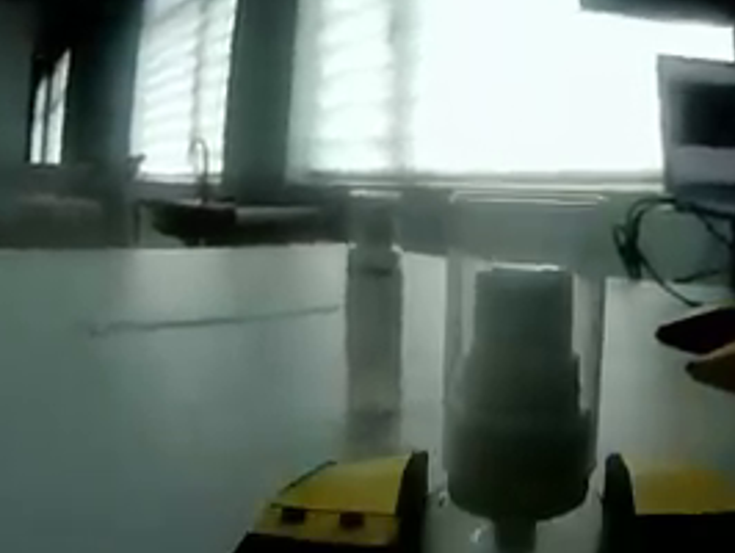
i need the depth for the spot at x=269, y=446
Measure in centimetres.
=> About 27.5 centimetres
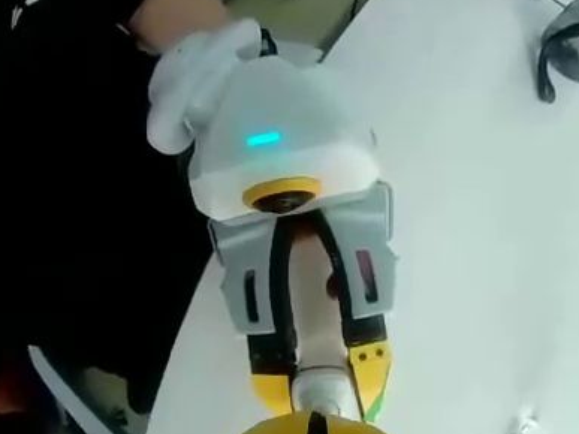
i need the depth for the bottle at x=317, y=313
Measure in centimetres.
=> About 20.8 centimetres
